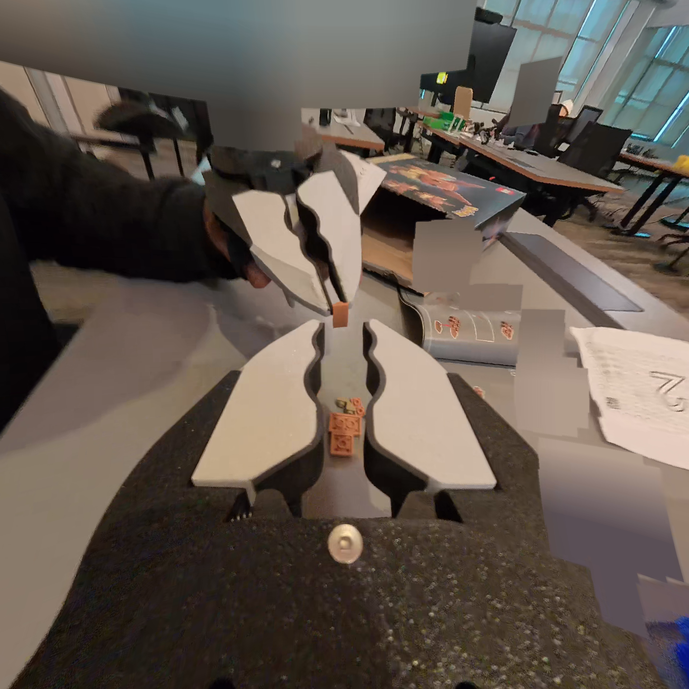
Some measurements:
the printed sheet seen at [633, 391] to the cardboard box seen at [447, 201] straight line - 31.1 centimetres.
the rolled grey mat seen at [469, 335] z distance from camera - 26.3 centimetres.
the printed sheet seen at [633, 391] observed depth - 27.6 centimetres.
the grey table seen at [149, 354] observed depth - 23.6 centimetres.
distance camera to the cardboard box seen at [447, 201] - 41.1 centimetres.
the spot at pixel [611, 241] z distance from camera - 341.8 centimetres.
the spot at pixel [682, 40] distance from viewpoint - 451.8 centimetres.
